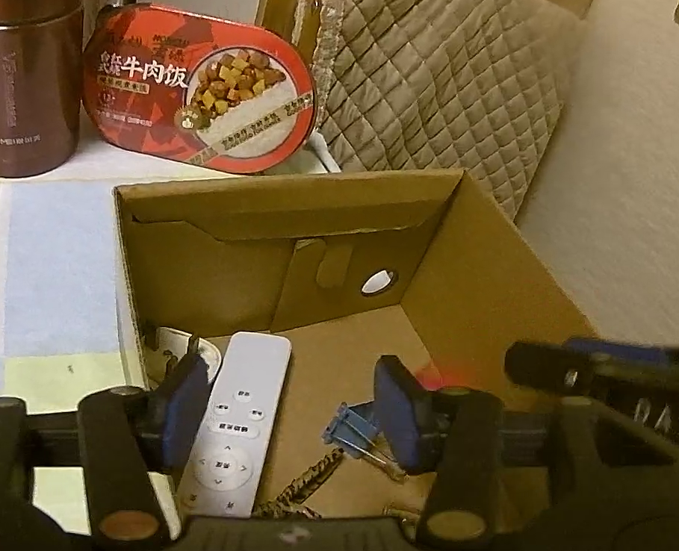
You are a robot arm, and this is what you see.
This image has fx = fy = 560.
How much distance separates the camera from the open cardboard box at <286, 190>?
About 28.7 cm.
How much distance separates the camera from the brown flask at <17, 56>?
About 33.9 cm.
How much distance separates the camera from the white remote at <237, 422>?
About 29.9 cm.
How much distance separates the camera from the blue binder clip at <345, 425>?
About 32.3 cm.
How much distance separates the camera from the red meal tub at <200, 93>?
About 44.4 cm.
